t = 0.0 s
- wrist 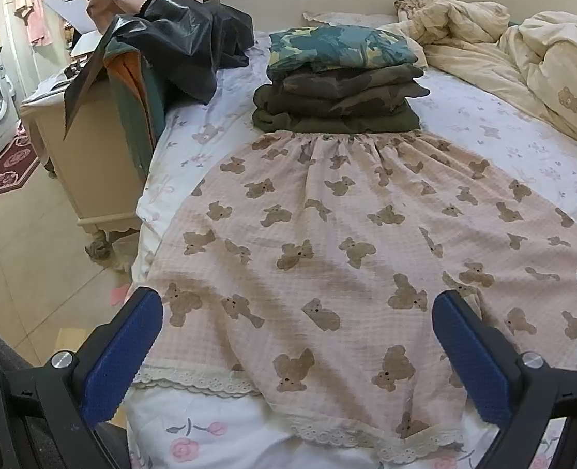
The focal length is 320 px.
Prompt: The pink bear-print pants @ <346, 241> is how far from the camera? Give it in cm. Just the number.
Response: 37.6

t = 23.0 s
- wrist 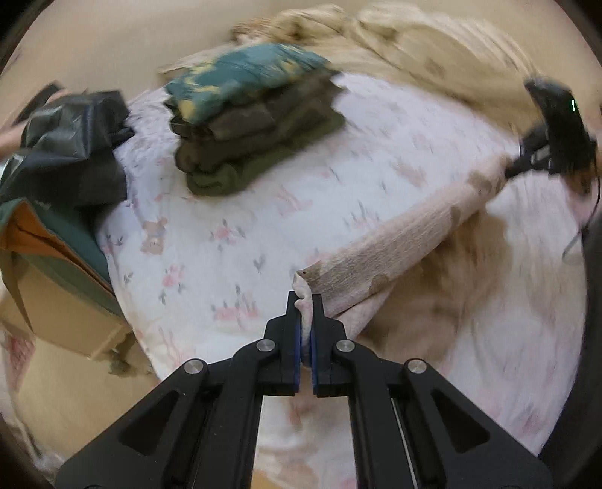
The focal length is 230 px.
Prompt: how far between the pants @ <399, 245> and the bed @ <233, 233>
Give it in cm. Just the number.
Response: 23.3

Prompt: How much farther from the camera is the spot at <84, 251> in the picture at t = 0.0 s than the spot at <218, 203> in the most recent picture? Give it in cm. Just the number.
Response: 71.6

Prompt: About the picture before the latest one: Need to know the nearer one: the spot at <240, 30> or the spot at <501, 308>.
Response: spot at <501, 308>

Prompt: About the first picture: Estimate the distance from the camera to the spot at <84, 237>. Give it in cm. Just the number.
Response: 110.9

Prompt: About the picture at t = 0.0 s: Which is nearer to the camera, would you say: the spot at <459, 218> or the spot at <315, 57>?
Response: spot at <459, 218>

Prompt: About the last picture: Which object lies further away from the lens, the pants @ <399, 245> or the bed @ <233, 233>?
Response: bed

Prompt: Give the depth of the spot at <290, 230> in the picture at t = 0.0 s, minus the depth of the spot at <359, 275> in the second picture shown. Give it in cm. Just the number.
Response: 26.8

